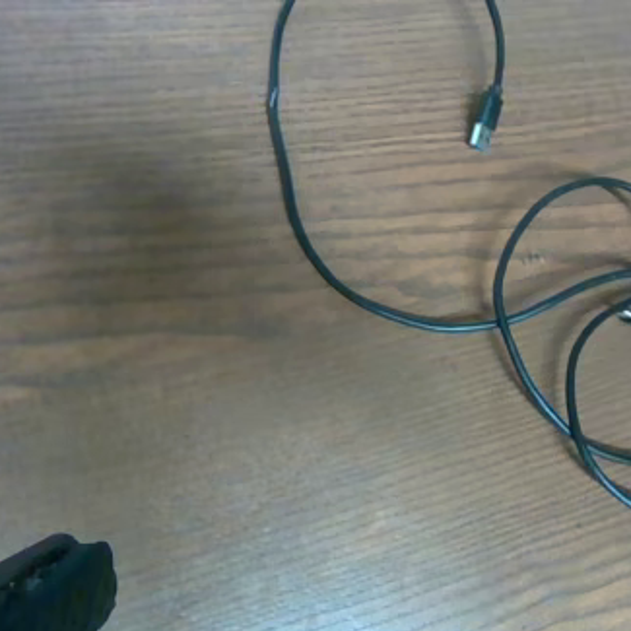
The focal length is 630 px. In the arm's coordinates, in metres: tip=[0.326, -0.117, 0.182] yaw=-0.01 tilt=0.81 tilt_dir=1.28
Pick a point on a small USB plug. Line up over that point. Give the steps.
Small USB plug: at (490, 105)
Going straight down, the gripper lands at: (273, 560)
Gap right in the picture ~ 0.100 m
Gap up in the picture ~ 0.242 m
Picture right, in the arm's axes = (cos(yaw), sin(yaw)) = (cos(-0.01), sin(-0.01)) = (1.000, -0.010)
Picture up, in the arm's axes = (-sin(yaw), cos(yaw)) = (0.010, 1.000)
Move = gap right * picture right + gap up * picture up = 0.100 * (1.000, -0.010) + 0.242 * (0.010, 1.000) = (0.102, 0.241) m
New position = tip + move = (0.326, -0.117) + (0.102, 0.241) = (0.428, 0.124) m
Length of the move = sqrt(0.102**2 + 0.241**2) = 0.262 m
Lined up already (within 0.02 m)? 0.262 >= 0.02, so no
